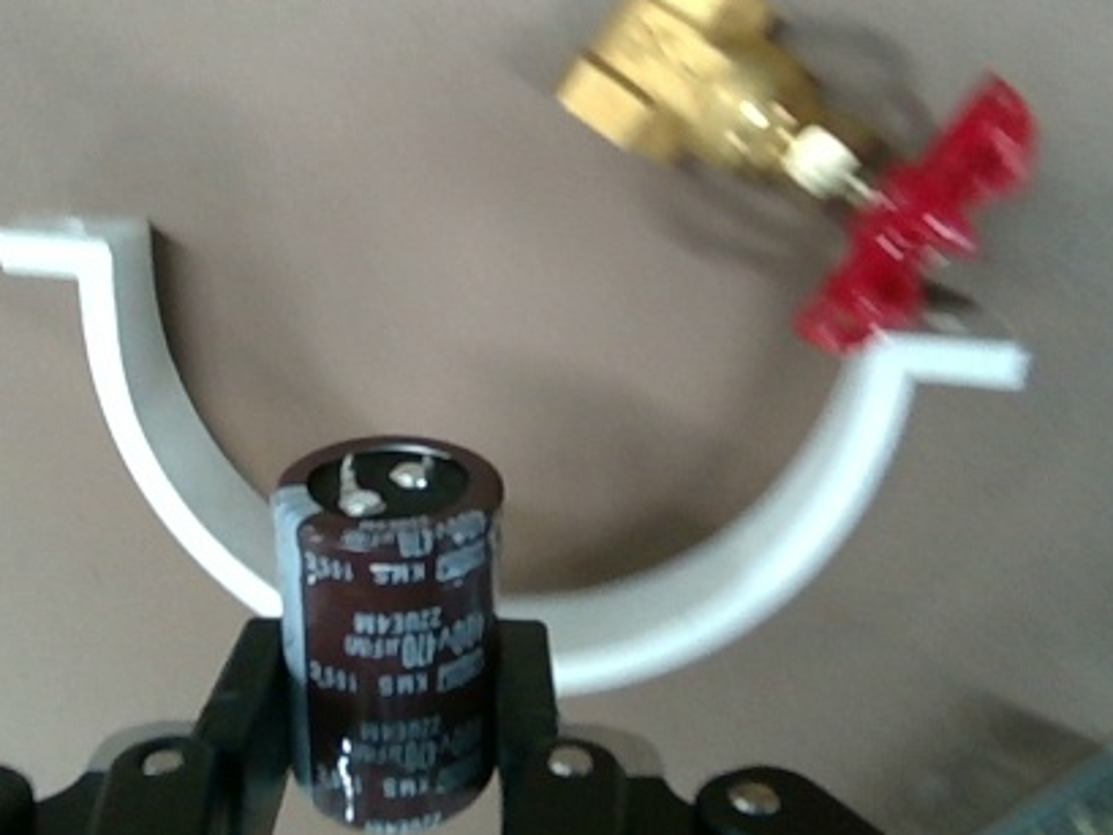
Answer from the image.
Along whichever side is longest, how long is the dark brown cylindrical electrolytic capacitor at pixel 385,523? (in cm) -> 5.2
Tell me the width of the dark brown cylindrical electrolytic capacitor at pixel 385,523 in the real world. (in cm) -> 2.8
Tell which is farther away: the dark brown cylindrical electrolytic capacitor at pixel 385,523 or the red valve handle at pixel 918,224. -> red valve handle
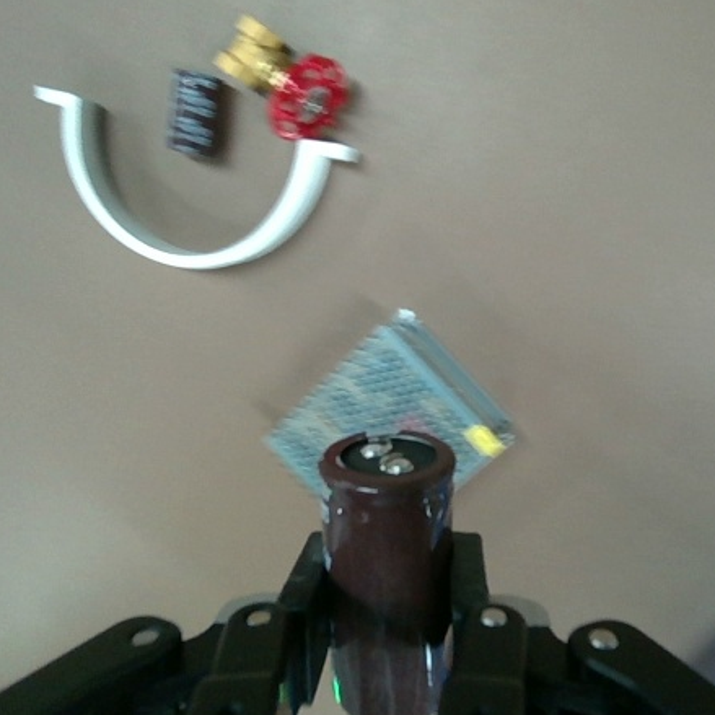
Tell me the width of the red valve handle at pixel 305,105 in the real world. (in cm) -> 5.1
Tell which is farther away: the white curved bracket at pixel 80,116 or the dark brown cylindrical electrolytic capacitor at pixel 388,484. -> white curved bracket
